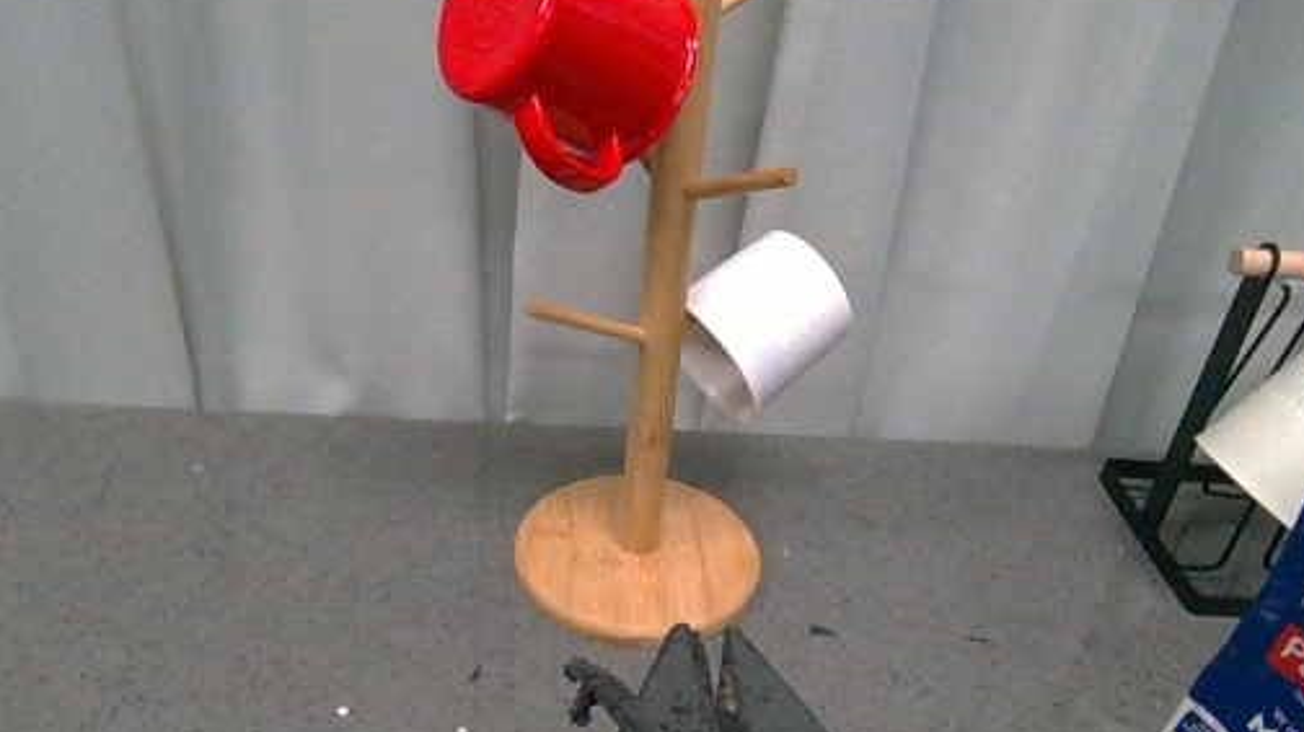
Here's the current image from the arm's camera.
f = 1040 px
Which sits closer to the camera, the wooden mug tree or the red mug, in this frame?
red mug
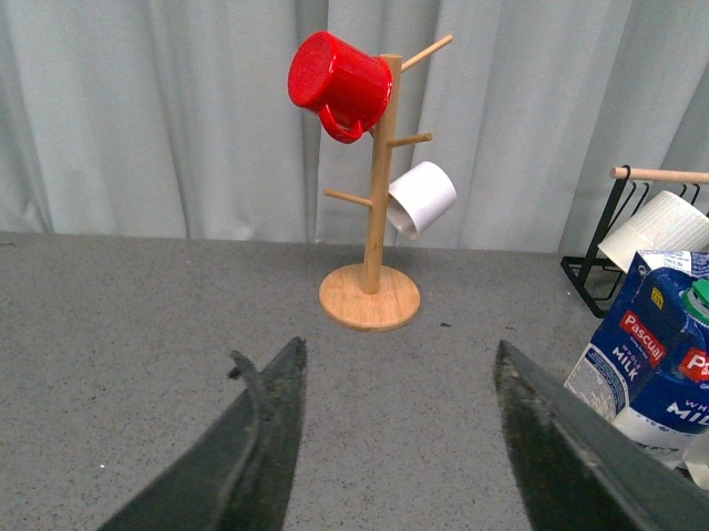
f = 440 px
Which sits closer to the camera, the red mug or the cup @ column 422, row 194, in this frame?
red mug
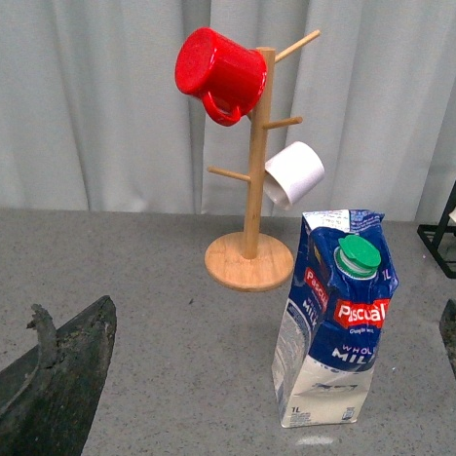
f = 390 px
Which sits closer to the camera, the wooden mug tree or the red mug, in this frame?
red mug
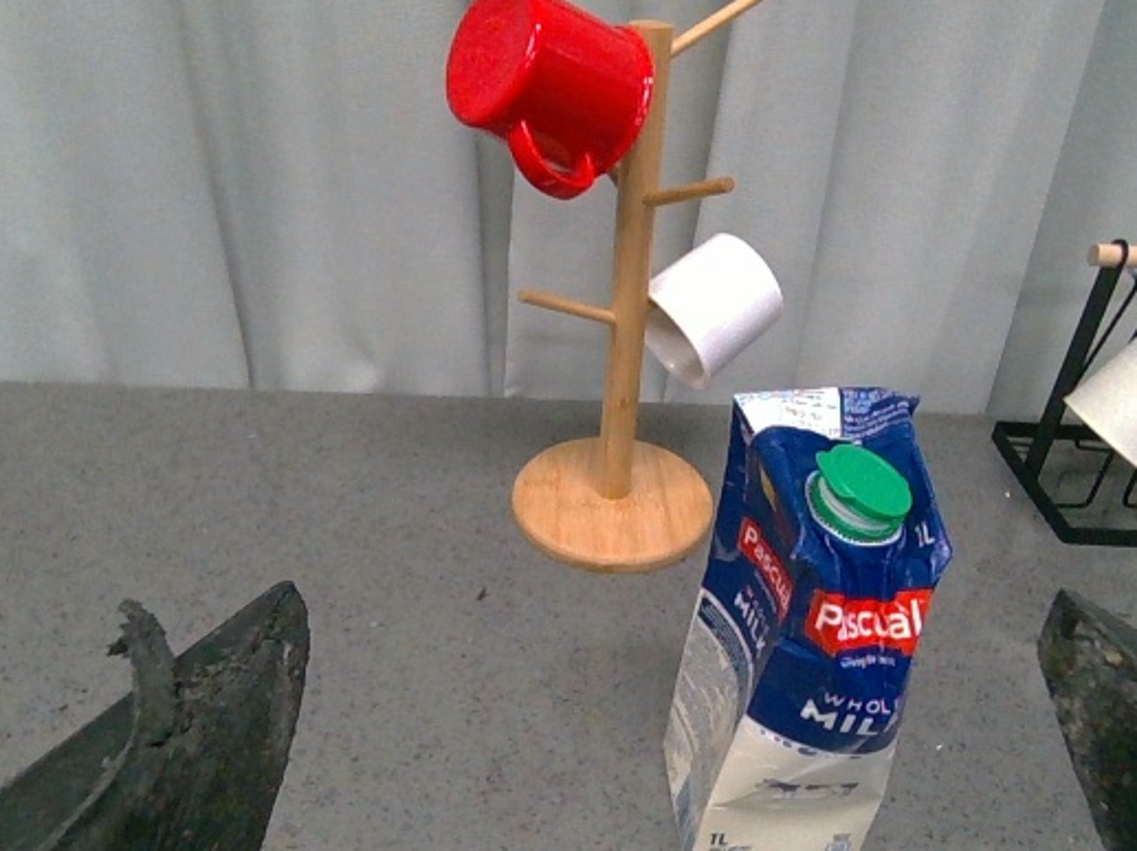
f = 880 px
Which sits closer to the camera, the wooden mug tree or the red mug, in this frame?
red mug
